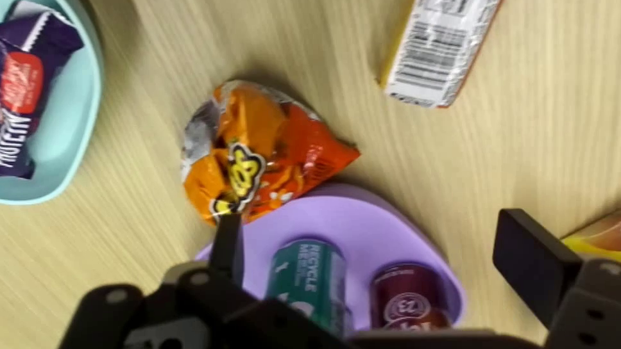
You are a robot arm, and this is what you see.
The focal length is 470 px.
1. Measure how far the point at column 211, row 120 and the point at column 156, row 344 are from each other.
[a] 26.2 centimeters
[b] 40.1 centimeters
[c] 17.1 centimeters
[c]
2. Estimate the depth separation of the point at column 113, row 196 relative to the point at column 130, row 118.
[a] 9.5 centimeters
[b] 4.6 centimeters
[b]
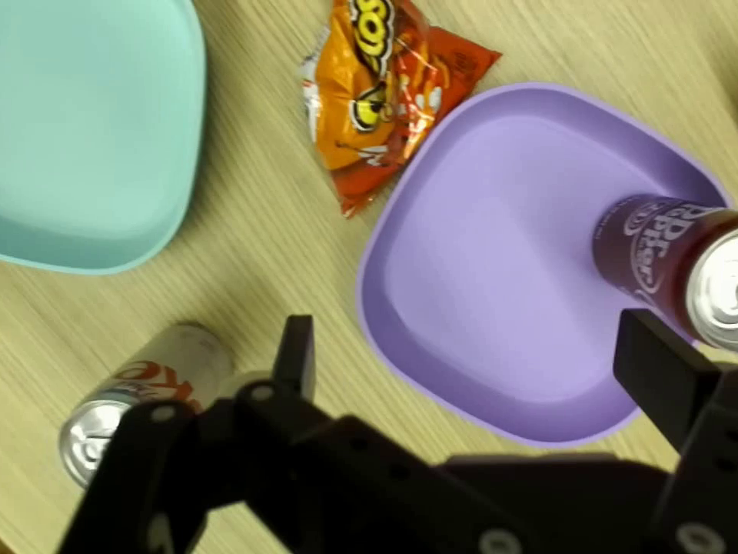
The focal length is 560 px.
3. Measure how far the point at column 354, row 51 and the point at column 631, row 188 are from each other.
[a] 17.6 centimeters
[b] 25.4 centimeters
[c] 8.4 centimeters
[d] 12.2 centimeters
[a]
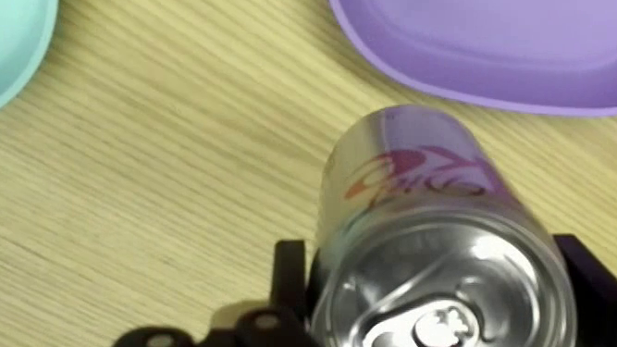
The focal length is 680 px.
4. Measure how far the point at column 427, row 320 and the point at column 523, row 192 are from each other.
[a] 11.3 centimeters
[b] 21.4 centimeters
[b]
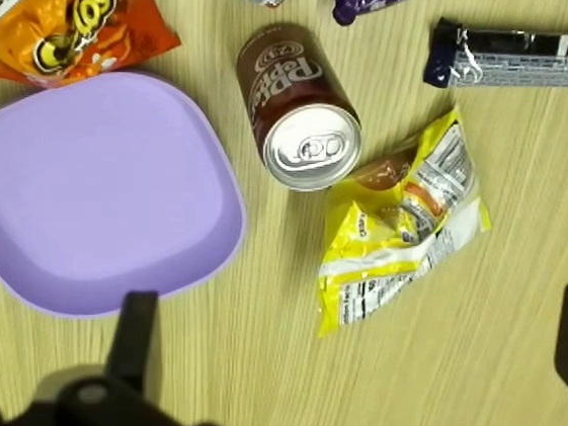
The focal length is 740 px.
5. Measure how far the point at column 412, row 396 and the point at column 453, row 148 are from each other.
[a] 112.1 centimeters
[b] 57.3 centimeters
[c] 29.2 centimeters
[d] 14.9 centimeters
[c]
